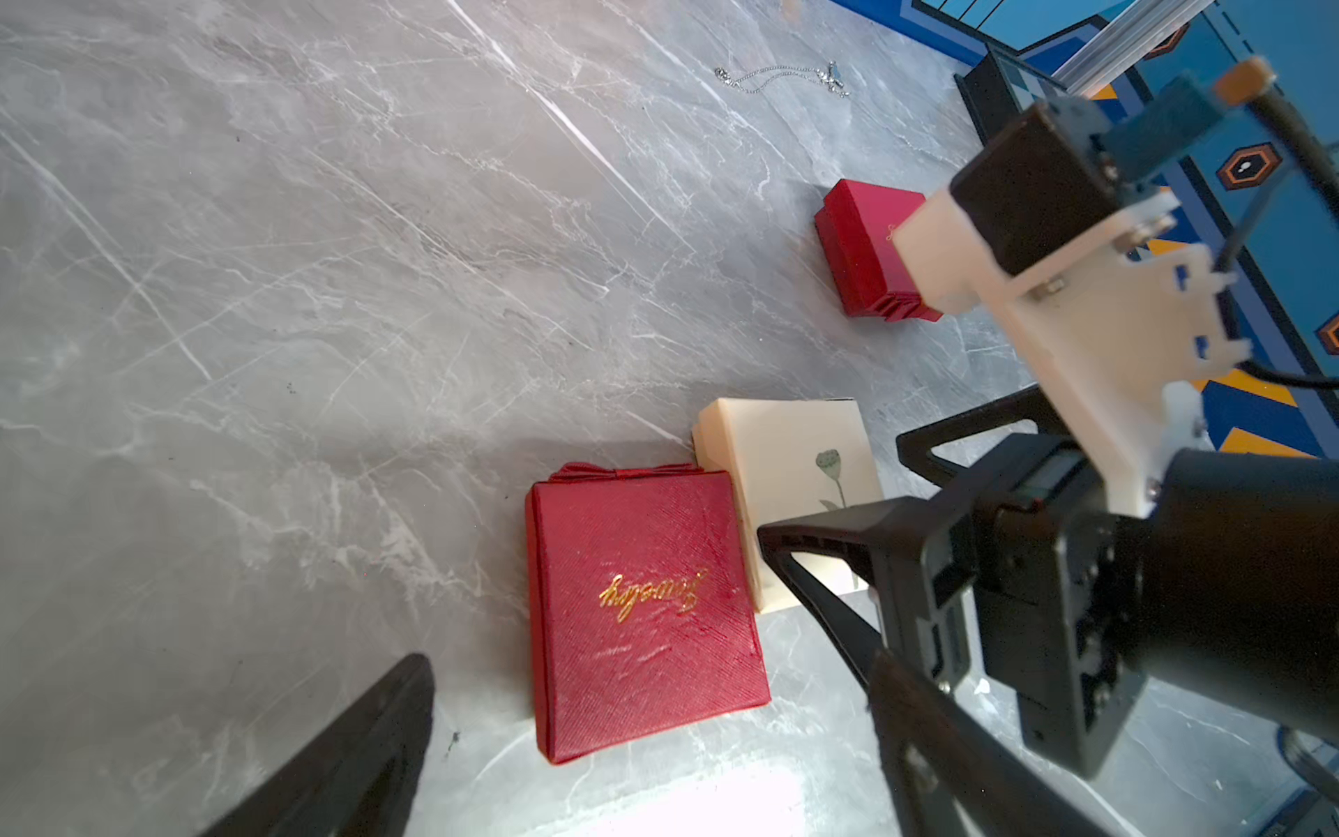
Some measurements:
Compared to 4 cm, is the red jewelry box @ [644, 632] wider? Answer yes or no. Yes
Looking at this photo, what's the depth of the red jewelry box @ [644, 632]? It's roughly 17.0 cm from the lens.
